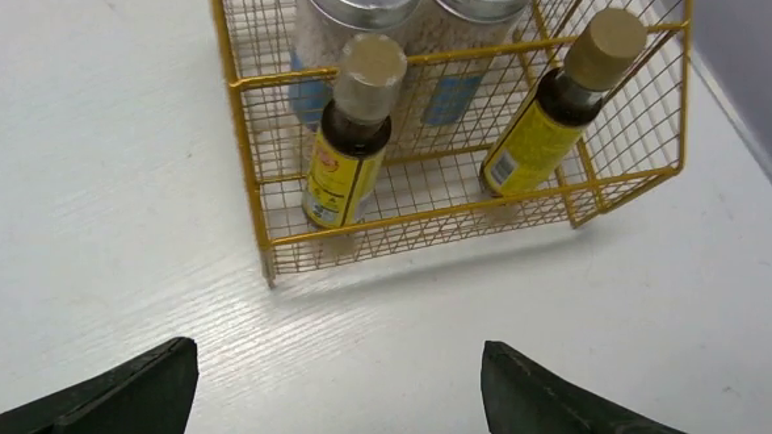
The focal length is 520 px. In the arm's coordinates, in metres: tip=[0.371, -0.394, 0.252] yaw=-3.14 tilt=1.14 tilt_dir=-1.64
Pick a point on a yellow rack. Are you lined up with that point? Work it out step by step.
Yellow rack: at (427, 195)
Going straight down, the gripper lands at: (303, 394)
Offset right in the picture ≈ 0.092 m
Offset up in the picture ≈ 0.155 m
Picture right, in the arm's axes = (cos(yaw), sin(yaw)) = (cos(-3.14), sin(-3.14)) = (-1.000, -0.002)
Picture up, in the arm's axes = (-sin(yaw), cos(yaw)) = (0.002, -1.000)
Move = offset right · picture right + offset up · picture up = 0.092 · (-1.000, -0.002) + 0.155 · (0.002, -1.000) = (-0.092, -0.155) m
New position = tip + move = (0.371, -0.394) + (-0.092, -0.155) = (0.279, -0.549) m
Length of the move = √((-0.092)² + (-0.155)²) = 0.180 m
Lined up (within 0.02 m)? 0.180 ≥ 0.02, so no
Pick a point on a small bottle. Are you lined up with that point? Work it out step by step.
Small bottle: at (355, 128)
Going straight down, the gripper lands at: (303, 394)
Offset right in the picture ≈ 0.014 m
Offset up in the picture ≈ 0.114 m
Picture right, in the arm's axes = (cos(yaw), sin(yaw)) = (cos(-3.14), sin(-3.14)) = (-1.000, -0.002)
Picture up, in the arm's axes = (-sin(yaw), cos(yaw)) = (0.002, -1.000)
Move = offset right · picture right + offset up · picture up = 0.014 · (-1.000, -0.002) + 0.114 · (0.002, -1.000) = (-0.014, -0.114) m
New position = tip + move = (0.371, -0.394) + (-0.014, -0.114) = (0.357, -0.508) m
Length of the move = √((-0.014)² + (-0.114)²) = 0.115 m
Lined up (within 0.02 m)? 0.115 ≥ 0.02, so no
